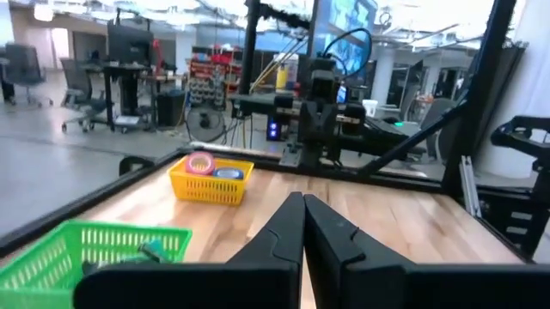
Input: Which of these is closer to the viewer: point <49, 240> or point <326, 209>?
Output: point <326, 209>
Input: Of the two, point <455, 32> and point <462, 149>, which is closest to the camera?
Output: point <462, 149>
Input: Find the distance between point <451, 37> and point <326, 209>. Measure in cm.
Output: 480.5
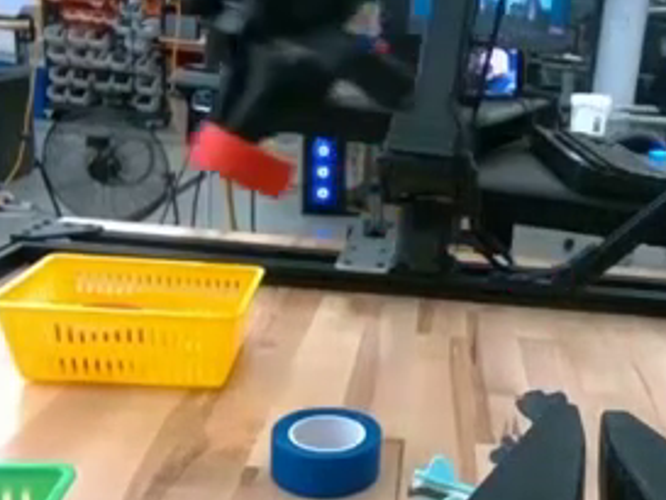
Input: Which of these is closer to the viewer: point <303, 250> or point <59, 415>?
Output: point <59, 415>
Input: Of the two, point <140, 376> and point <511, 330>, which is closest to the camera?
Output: point <140, 376>
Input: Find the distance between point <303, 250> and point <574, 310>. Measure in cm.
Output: 32.3
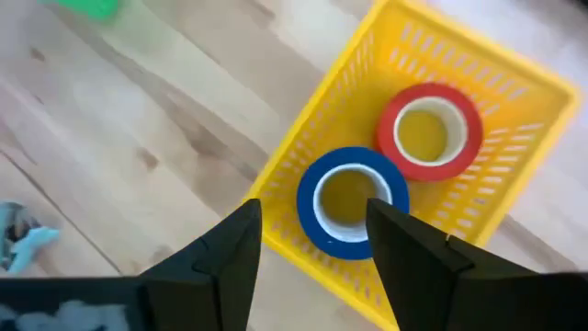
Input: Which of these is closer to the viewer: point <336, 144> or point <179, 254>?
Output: point <179, 254>
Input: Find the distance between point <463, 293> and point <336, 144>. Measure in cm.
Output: 15.8
